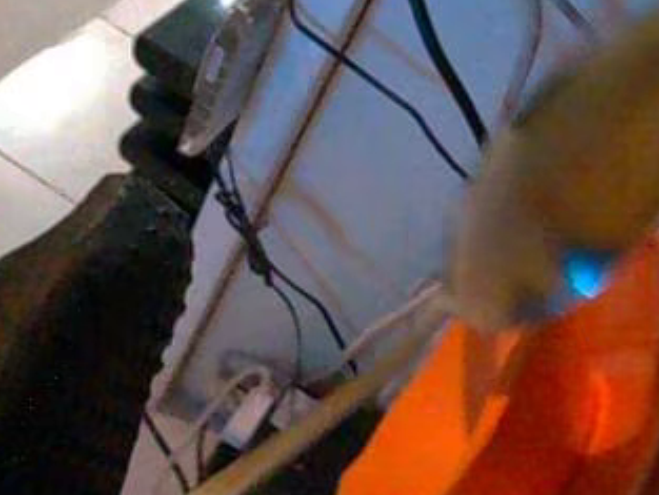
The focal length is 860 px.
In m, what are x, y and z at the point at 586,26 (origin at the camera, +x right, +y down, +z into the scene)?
(0.132, -0.114, 0.417)

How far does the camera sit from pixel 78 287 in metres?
0.079

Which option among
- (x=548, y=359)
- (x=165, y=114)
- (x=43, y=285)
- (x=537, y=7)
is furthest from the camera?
(x=165, y=114)

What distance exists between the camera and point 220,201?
0.598 m

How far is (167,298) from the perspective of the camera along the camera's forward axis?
90 mm

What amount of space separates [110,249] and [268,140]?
48.5 centimetres

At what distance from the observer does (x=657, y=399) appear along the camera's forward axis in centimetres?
29.9

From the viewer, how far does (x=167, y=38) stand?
0.632 metres

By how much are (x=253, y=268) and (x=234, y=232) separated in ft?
0.266

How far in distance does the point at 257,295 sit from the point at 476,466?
44.1 centimetres

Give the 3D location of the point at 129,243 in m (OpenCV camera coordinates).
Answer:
(-0.020, -0.001, 0.087)

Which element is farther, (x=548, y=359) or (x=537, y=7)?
(x=537, y=7)

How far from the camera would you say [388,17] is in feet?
1.536

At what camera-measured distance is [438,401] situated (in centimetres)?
45.5

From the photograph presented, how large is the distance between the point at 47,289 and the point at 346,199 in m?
0.514

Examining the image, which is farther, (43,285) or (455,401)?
(455,401)

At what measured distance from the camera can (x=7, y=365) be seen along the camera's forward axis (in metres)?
0.069

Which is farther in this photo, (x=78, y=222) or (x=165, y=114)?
(x=165, y=114)

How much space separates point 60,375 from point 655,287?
31.4 cm

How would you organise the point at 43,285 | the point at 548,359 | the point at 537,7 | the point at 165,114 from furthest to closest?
1. the point at 165,114
2. the point at 537,7
3. the point at 548,359
4. the point at 43,285

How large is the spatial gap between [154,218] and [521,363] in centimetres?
22.7

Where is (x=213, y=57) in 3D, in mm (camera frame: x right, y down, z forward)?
(-67, -109, 480)

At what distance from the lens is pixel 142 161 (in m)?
0.727
